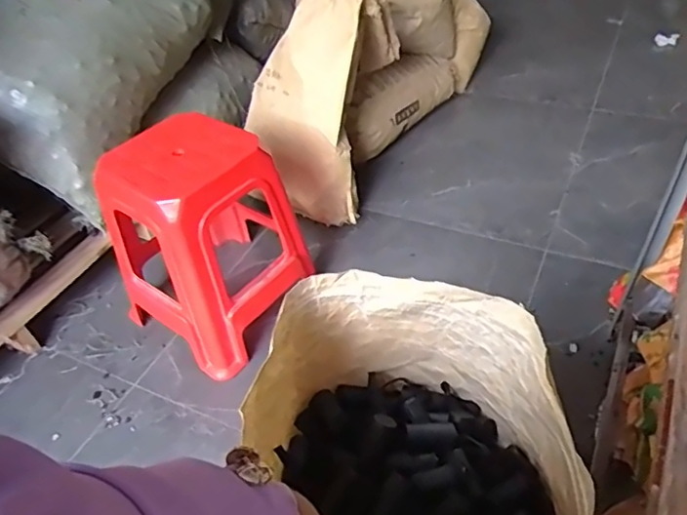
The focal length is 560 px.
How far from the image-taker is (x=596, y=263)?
1.585 meters

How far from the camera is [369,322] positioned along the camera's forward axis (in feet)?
2.378

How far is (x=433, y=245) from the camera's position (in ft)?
5.757

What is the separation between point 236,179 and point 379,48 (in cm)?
82.9

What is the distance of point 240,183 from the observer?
124.7 centimetres

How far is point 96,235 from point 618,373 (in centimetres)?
146.8

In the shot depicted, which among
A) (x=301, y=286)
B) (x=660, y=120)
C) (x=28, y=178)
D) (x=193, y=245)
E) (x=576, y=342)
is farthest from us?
(x=660, y=120)

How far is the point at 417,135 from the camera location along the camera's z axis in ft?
7.426

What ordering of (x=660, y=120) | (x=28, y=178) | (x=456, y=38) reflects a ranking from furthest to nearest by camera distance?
(x=456, y=38) → (x=660, y=120) → (x=28, y=178)

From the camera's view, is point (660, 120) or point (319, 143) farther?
point (660, 120)

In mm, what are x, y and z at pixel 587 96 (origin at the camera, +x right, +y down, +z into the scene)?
(1031, -681, 2373)

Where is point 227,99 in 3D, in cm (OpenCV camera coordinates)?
(-39.7, -54.1, 193.0)

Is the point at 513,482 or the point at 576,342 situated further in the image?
the point at 576,342

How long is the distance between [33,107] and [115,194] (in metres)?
0.376

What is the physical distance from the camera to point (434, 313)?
0.676 metres

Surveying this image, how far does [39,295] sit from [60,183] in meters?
0.334

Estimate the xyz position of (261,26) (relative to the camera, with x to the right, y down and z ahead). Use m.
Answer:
(-0.328, -0.917, 2.235)

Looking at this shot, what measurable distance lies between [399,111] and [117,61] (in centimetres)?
98.6

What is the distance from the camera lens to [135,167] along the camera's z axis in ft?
4.211

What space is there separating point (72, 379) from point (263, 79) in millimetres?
1044

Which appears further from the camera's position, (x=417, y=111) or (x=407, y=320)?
(x=417, y=111)

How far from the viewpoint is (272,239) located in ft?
6.098

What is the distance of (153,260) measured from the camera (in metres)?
1.632
